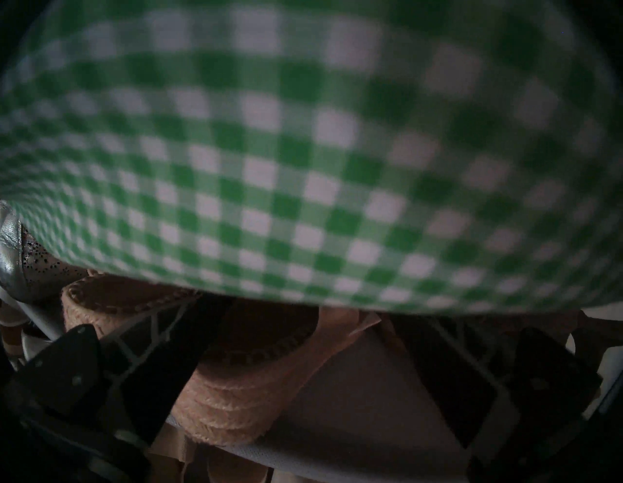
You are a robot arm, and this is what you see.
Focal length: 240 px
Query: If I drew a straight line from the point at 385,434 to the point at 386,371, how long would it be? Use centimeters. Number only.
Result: 6.6
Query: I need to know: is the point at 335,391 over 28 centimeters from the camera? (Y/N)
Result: N.
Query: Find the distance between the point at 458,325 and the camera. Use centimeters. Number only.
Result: 7.4
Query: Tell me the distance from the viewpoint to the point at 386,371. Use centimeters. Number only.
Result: 19.3
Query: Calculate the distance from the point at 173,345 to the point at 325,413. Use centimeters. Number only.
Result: 11.6
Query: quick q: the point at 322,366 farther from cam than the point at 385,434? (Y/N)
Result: Y.
